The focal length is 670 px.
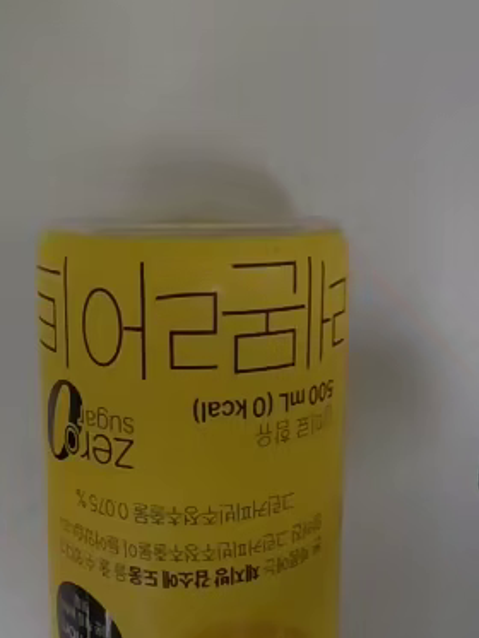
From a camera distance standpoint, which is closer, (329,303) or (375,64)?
(329,303)

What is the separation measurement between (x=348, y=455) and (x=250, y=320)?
75 mm

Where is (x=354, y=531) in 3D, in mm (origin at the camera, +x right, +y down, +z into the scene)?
(30, 55, 178)

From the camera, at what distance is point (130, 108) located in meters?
0.166

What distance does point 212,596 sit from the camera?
0.122 metres

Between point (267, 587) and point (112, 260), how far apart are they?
0.065m

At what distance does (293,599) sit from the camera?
0.129m

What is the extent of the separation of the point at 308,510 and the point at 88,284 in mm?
58

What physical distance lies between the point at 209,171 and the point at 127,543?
90 mm

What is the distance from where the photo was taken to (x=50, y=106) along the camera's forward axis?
0.545 feet

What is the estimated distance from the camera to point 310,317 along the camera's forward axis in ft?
0.394

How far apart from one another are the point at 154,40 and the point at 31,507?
126 millimetres

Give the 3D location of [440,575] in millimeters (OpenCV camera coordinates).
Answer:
(52, 67, 179)

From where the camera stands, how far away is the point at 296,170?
0.166 meters

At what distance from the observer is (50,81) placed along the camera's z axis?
165 mm

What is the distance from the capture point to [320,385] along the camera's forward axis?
0.412ft

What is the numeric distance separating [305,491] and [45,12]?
0.129m

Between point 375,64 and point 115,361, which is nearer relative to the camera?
point 115,361

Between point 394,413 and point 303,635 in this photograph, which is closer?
point 303,635

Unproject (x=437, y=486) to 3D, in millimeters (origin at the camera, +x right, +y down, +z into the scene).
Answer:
(51, 43, 176)

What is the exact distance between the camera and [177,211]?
16.9 centimetres
